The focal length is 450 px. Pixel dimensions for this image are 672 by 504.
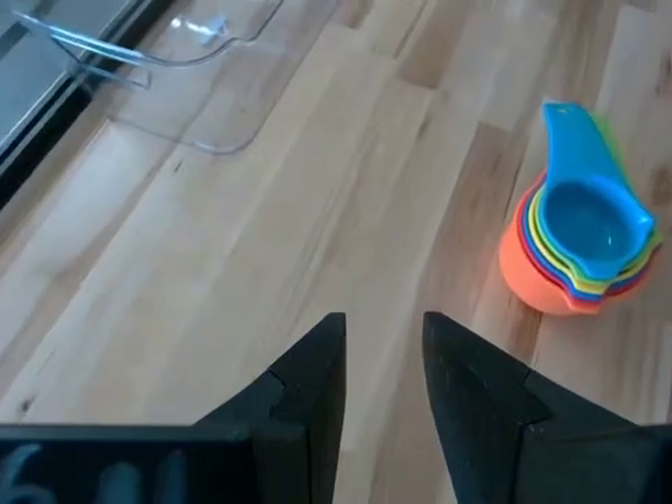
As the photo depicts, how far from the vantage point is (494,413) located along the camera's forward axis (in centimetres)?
6.6

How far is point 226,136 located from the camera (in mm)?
378

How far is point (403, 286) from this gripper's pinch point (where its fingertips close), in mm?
214

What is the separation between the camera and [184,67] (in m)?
0.41

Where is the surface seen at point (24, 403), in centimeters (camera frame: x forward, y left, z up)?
(29.4, 20.1, -9.8)

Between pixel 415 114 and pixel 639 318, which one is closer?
pixel 639 318

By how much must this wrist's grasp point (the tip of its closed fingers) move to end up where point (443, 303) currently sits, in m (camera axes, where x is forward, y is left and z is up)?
(0.205, -0.061, -0.016)

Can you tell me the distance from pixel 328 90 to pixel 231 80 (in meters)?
0.09

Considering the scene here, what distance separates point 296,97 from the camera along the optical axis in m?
0.39

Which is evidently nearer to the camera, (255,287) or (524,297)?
(524,297)

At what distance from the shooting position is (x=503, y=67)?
0.40m

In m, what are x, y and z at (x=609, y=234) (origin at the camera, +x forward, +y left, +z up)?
(0.272, -0.168, 0.011)

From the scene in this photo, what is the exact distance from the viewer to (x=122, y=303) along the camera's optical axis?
32.1 centimetres

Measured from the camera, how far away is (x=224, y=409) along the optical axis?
6.3 centimetres

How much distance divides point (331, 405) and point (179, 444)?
0.04 metres

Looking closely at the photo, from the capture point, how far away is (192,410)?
0.29 m

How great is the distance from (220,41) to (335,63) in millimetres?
111

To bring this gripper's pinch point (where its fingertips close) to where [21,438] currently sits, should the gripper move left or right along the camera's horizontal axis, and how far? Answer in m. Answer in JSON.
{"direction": "left", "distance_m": 0.037}

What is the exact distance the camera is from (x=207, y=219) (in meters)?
0.35

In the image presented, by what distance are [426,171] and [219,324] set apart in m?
0.20

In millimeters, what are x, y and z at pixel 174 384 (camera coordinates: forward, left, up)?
(297, 105, -86)

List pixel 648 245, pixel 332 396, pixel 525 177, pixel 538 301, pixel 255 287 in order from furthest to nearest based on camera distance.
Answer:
pixel 525 177, pixel 255 287, pixel 538 301, pixel 648 245, pixel 332 396

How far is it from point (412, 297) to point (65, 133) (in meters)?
0.32

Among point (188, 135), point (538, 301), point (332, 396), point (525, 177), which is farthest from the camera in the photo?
point (188, 135)

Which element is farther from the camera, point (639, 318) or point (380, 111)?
point (380, 111)

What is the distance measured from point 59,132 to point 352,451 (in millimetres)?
342

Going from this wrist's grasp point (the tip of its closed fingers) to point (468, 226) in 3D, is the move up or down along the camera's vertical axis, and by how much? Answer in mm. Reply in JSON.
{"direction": "up", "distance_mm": 39}
